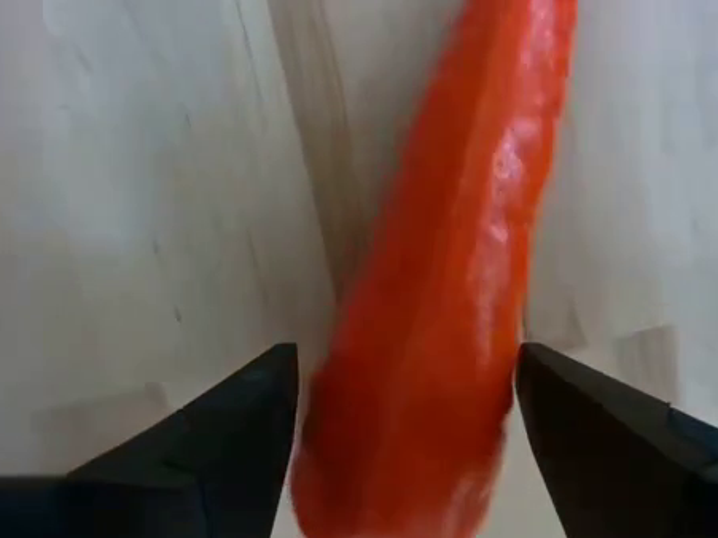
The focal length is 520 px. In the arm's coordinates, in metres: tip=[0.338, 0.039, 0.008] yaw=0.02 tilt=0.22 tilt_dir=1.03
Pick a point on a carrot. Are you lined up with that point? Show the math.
Carrot: at (411, 389)
Spot straight below the gripper: (423, 372)
Error right in the image: about -0.005 m
Error up in the image: about 0.001 m
Image right, in the arm's axes = (cos(yaw), sin(yaw)) = (cos(0.02), sin(0.02)) = (1.000, 0.020)
Image up, in the arm's axes = (-sin(yaw), cos(yaw)) = (-0.020, 1.000)
Move = error right * image right + error up * image up = -0.005 * (1.000, 0.020) + 0.001 * (-0.020, 1.000) = (-0.005, 0.001) m
New position = tip + move = (0.338, 0.039) + (-0.005, 0.001) = (0.333, 0.040) m
Length of the move = sqrt((-0.005)^2 + 0.001^2) = 0.005 m
Lined up (within 0.02 m)? 0.005 < 0.02, so yes
